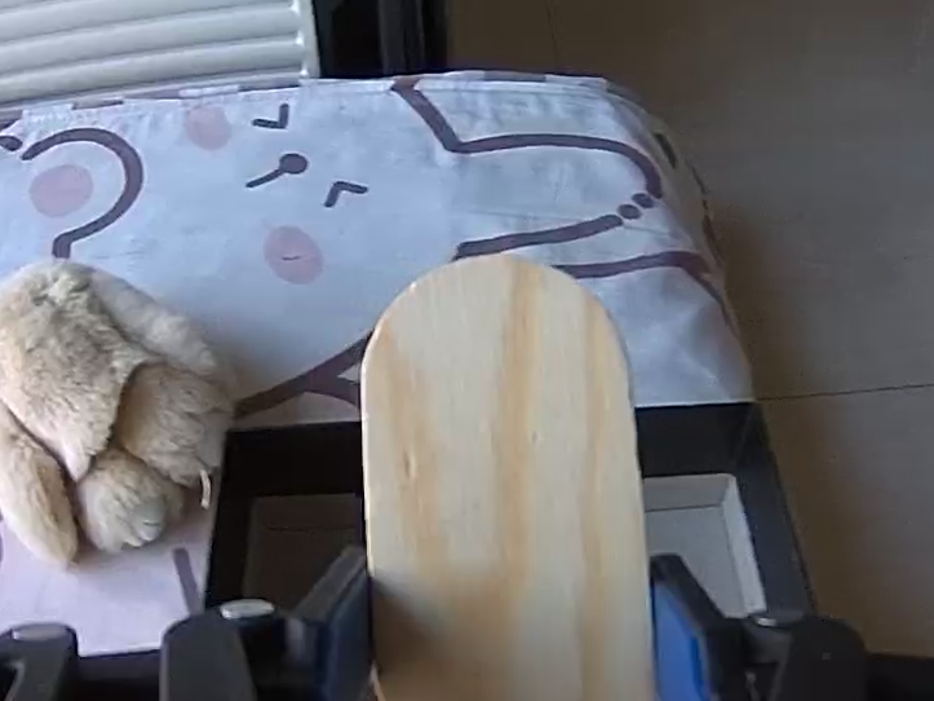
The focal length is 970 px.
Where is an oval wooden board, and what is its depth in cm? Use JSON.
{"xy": [508, 539], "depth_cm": 13.2}
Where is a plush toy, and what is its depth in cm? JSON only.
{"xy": [94, 404], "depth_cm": 36.0}
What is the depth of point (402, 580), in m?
0.131
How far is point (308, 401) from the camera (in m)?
0.442
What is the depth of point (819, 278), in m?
0.753
